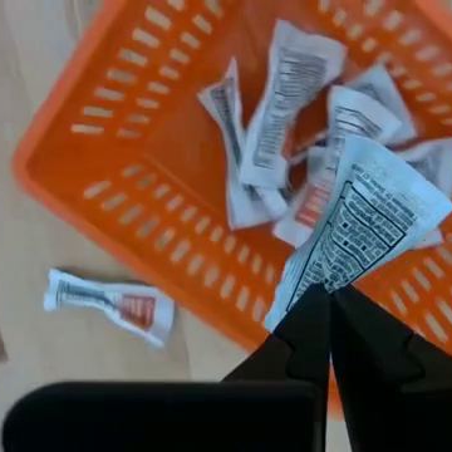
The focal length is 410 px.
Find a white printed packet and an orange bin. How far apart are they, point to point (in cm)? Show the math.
White printed packet: at (305, 55), depth ≈ 14.6 cm
Orange bin: at (118, 158), depth ≈ 15.2 cm
Difference across the image ≈ 7.9 cm
Depth difference = 15.2 - 14.6 = 0.6 cm
Total distance = √(difference across the image² + depth difference²) = √(7.9² + 0.6²) = 7.9 cm
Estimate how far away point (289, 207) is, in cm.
15.5
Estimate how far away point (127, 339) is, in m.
0.197
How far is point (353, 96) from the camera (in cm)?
14.6
